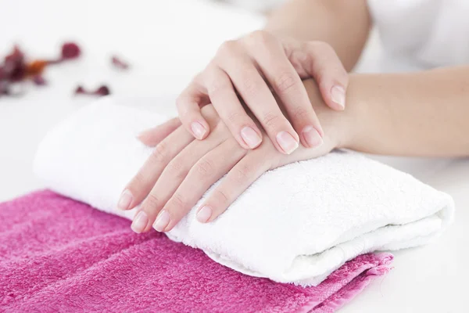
est. length of the white folded towel seen at (266, 214) (mm): 310
